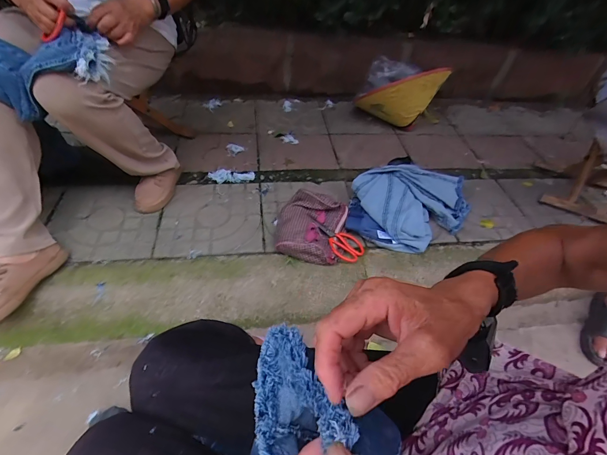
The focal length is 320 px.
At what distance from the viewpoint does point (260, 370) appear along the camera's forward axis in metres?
0.266

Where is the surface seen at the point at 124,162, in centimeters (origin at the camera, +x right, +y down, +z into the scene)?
(-48.0, -17.5, 84.5)

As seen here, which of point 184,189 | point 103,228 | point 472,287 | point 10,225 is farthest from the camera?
point 184,189

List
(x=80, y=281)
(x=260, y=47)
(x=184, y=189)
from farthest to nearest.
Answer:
(x=260, y=47) > (x=184, y=189) > (x=80, y=281)

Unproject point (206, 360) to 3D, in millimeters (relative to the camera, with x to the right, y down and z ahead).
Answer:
(-103, 142, 336)

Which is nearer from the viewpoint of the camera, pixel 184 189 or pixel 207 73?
pixel 184 189

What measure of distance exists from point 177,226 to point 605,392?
2.987 feet

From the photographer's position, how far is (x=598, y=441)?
0.666 feet

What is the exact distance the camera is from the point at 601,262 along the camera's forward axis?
0.306m

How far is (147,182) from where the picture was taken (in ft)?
3.144

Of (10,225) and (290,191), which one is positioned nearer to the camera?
(10,225)

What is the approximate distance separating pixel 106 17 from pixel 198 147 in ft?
1.766

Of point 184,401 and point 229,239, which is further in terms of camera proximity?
point 229,239

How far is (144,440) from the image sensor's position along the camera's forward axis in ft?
0.941

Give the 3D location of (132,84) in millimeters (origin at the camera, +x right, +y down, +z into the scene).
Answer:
(-422, -352, 776)

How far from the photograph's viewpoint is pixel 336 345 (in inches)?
7.95

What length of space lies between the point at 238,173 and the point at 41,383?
74.4 centimetres

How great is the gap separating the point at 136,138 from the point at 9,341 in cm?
56.6

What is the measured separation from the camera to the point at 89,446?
279 mm

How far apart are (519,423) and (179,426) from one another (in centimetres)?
31.2

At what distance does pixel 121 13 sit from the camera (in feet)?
2.228

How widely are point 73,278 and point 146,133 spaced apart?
0.423 m

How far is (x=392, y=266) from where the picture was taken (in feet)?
2.990
